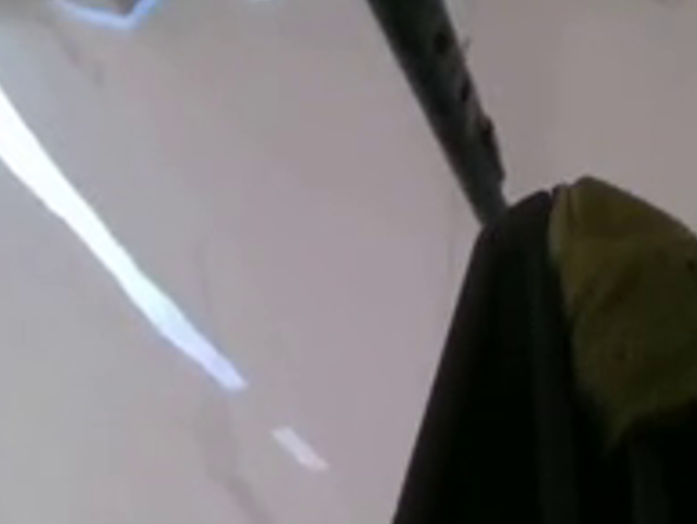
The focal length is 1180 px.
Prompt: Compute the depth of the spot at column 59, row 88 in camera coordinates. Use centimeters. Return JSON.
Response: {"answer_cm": 164.9}

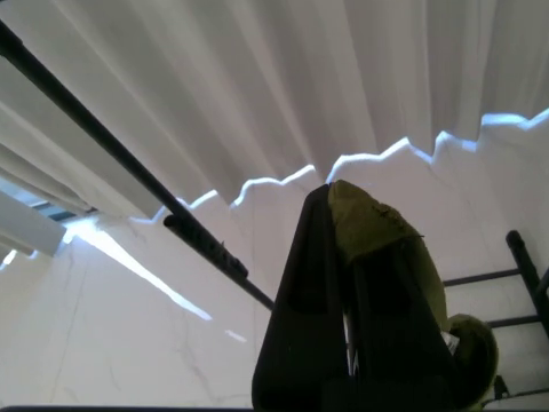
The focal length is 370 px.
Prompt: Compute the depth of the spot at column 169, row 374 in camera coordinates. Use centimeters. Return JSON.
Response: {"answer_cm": 130.8}

